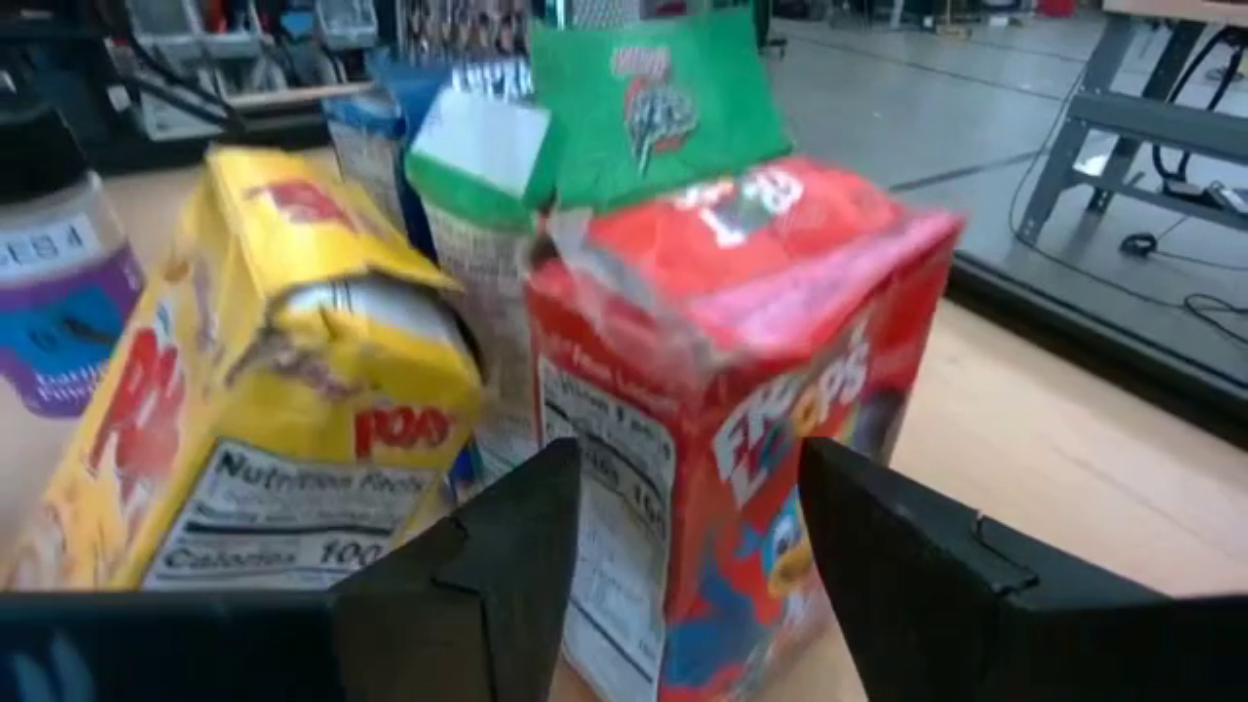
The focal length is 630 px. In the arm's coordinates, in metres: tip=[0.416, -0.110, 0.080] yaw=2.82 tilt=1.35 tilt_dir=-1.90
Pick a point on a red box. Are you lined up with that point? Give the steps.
Red box: at (751, 371)
Going straight down, the gripper lands at: (688, 461)
Offset right in the picture ≈ 0.006 m
Offset up in the picture ≈ -0.014 m (as if seen from straight overhead; perspective puts the point's pixel above the landing spot)
Picture right, in the arm's axes = (cos(yaw), sin(yaw)) = (cos(2.82), sin(2.82)) = (-0.949, 0.316)
Picture up, in the arm's axes = (-sin(yaw), cos(yaw)) = (-0.316, -0.949)
Move = offset right * picture right + offset up * picture up = 0.006 * (-0.949, 0.316) + (-0.014) * (-0.316, -0.949) = (-0.001, 0.015) m
New position = tip + move = (0.416, -0.110) + (-0.001, 0.015) = (0.415, -0.095) m
Length of the move = sqrt((-0.001)^2 + 0.015^2) = 0.015 m
Lined up (within 0.02 m)? 0.015 < 0.02, so yes
